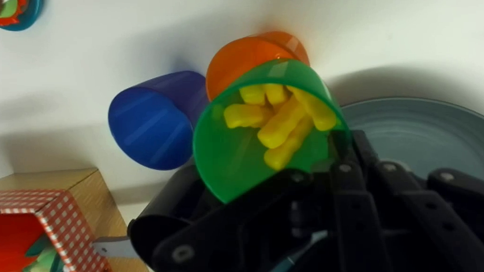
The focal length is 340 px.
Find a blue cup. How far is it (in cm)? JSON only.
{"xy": [155, 109], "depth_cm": 34.8}
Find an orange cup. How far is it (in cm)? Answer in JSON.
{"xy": [252, 50], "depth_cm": 24.0}
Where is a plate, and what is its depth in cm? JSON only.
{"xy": [429, 135], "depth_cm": 32.0}
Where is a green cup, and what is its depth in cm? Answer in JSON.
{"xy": [229, 150], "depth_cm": 19.3}
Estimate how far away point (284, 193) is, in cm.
11.1
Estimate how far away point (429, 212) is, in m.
0.10
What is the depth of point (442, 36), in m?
0.29
